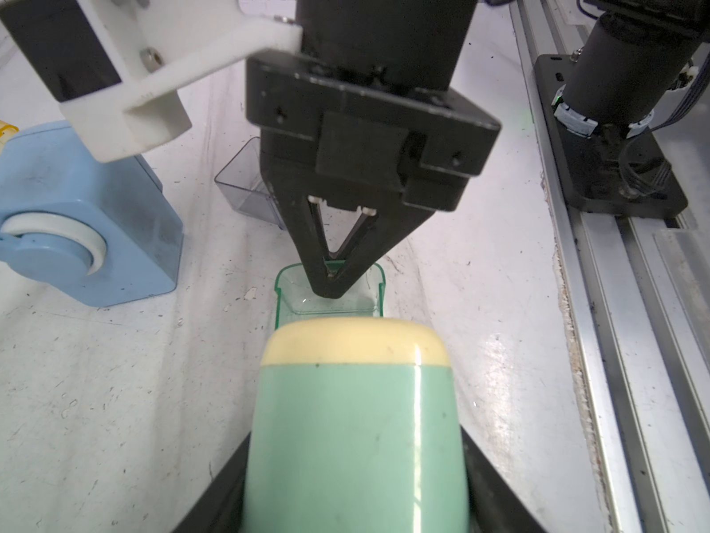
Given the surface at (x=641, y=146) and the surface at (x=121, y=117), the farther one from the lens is the surface at (x=641, y=146).
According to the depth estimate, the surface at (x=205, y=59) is 0.089 meters from the camera.
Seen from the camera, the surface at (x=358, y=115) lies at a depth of 0.073 meters.
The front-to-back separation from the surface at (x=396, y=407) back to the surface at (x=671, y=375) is 0.085 meters.
